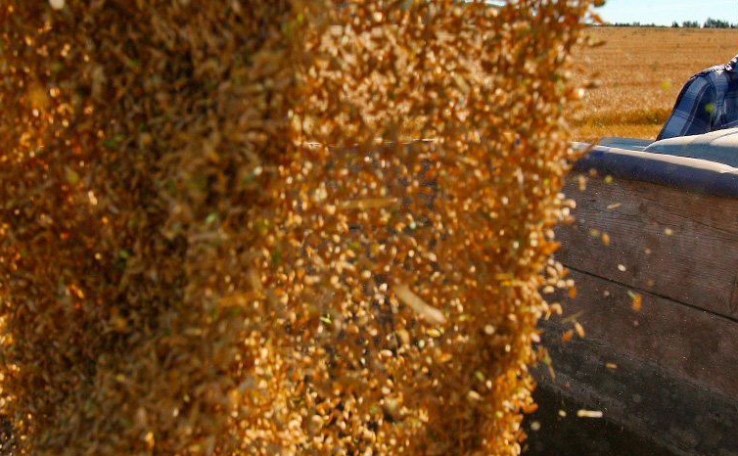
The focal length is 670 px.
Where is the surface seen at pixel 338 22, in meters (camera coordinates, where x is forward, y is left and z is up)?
(1.40, 0.07, 0.43)

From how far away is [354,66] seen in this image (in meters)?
1.44

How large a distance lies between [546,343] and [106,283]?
2.61 metres

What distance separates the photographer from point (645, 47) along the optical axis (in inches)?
1463

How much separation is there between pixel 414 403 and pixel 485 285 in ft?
1.24

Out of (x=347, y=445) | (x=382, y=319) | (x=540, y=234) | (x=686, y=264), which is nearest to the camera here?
(x=540, y=234)

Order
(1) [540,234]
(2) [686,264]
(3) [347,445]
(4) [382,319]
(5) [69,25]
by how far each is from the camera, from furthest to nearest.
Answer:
(4) [382,319], (2) [686,264], (3) [347,445], (1) [540,234], (5) [69,25]

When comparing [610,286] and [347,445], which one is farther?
[610,286]

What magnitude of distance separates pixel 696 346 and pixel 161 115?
245 centimetres

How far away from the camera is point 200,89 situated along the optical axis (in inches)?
52.7

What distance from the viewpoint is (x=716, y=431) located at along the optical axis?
2881 millimetres

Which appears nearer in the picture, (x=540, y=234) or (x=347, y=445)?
(x=540, y=234)

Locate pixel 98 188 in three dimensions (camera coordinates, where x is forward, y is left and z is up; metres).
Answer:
(1.44, 0.59, 0.09)

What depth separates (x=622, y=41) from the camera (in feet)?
137

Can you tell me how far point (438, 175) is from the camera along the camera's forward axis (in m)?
1.65

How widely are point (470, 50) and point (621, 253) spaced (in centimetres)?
184

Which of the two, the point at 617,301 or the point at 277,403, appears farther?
the point at 617,301

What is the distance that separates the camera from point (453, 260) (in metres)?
1.63

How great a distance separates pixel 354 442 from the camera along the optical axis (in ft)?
6.44

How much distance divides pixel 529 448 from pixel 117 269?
234 centimetres

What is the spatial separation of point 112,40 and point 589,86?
1063 mm

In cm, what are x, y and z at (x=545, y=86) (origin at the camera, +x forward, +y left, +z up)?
(154, -40, 32)

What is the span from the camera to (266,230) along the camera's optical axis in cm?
139
